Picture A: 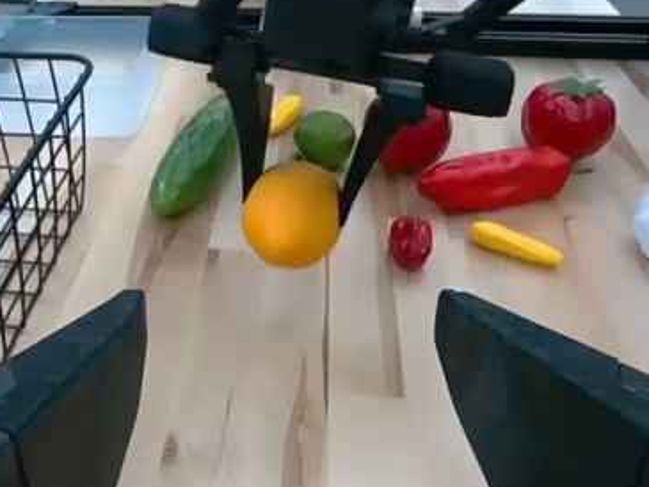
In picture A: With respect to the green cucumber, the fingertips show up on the right side of the frame.
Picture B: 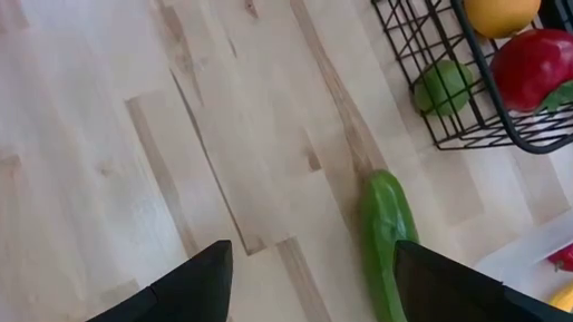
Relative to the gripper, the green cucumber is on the right.
